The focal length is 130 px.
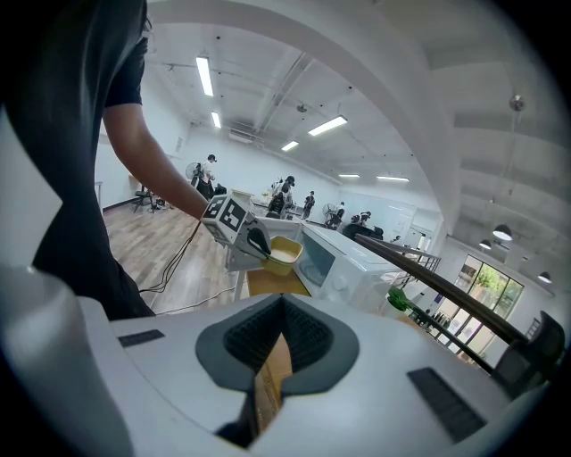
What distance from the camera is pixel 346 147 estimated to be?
416.6 centimetres

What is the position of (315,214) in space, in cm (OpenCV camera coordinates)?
(133.7, -53.5, 614.5)

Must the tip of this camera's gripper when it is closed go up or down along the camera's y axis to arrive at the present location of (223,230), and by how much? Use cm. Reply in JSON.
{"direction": "up", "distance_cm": 4.4}

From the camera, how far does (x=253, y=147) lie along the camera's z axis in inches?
193.35

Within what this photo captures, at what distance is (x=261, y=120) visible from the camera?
3.73 metres

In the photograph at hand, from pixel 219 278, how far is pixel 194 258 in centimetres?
52.5

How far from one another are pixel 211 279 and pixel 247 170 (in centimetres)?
466.1

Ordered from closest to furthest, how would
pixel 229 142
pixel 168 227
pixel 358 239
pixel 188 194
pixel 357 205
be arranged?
pixel 188 194 → pixel 358 239 → pixel 168 227 → pixel 229 142 → pixel 357 205

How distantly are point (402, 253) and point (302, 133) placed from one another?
4.64m

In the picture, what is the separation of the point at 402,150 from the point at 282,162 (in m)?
4.37

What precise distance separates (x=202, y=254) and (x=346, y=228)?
6.268ft

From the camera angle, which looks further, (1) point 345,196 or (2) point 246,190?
(1) point 345,196

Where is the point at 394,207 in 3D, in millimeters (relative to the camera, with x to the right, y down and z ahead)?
(4047, -698, 4222)

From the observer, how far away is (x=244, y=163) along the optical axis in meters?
4.95

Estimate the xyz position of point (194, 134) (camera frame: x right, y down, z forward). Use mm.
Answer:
(-3567, -3546, 3988)

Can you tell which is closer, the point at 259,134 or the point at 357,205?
the point at 259,134

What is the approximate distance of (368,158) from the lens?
426.8 cm

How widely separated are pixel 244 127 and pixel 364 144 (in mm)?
4269

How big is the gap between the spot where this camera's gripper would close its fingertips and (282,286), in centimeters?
49.2

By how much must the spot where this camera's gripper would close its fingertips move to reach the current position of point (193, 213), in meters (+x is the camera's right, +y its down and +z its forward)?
(-0.208, -0.082, 0.167)

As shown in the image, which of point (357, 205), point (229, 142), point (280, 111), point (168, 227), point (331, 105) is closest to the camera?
point (168, 227)

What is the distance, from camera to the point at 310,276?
1.959 ft

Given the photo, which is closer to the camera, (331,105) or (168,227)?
(168,227)

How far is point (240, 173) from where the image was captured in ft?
16.27

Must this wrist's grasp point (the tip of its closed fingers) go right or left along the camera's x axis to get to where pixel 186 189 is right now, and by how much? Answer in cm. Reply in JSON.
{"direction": "left", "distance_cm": 21.1}

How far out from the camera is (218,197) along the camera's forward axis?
262 millimetres

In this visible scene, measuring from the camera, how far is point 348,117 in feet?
8.85
